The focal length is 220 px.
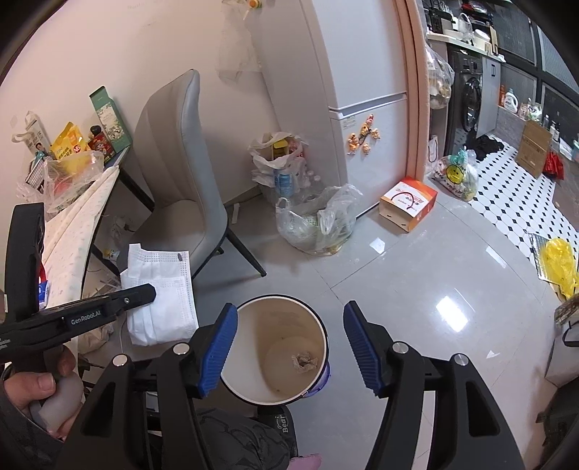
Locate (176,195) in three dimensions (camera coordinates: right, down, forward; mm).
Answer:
(-459, -214, 804)

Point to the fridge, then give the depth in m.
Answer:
[362, 89], 0.629 m

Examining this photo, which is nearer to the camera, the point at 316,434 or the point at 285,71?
the point at 316,434

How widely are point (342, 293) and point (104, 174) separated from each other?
3.147ft

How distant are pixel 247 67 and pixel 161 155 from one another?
62.7 centimetres

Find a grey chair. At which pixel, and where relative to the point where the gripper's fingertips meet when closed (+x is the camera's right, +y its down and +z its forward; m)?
(188,173), offset (-0.266, -0.232, 0.390)

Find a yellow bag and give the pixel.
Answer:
(560, 264)

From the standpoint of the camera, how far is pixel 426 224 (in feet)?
3.191

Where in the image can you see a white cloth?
[71,238]

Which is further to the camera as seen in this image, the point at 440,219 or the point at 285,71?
the point at 440,219

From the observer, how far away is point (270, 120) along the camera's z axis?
1092 mm

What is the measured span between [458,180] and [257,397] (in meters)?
1.374

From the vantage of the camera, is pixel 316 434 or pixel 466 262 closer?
pixel 316 434

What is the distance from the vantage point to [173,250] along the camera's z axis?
0.631m

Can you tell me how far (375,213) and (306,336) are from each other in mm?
774

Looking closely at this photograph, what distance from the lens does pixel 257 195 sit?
141.6 cm

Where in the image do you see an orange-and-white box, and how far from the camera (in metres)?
(406,205), 0.931 metres

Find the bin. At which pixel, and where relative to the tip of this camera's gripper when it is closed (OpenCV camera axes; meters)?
(249, 376), offset (-0.103, 0.294, 0.367)

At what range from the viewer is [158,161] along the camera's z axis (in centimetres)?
70.5

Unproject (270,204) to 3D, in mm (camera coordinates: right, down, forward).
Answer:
(-118, -266, 1336)

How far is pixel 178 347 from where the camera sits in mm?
75

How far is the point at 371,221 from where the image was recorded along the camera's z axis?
1072 millimetres

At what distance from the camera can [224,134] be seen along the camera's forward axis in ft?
3.403
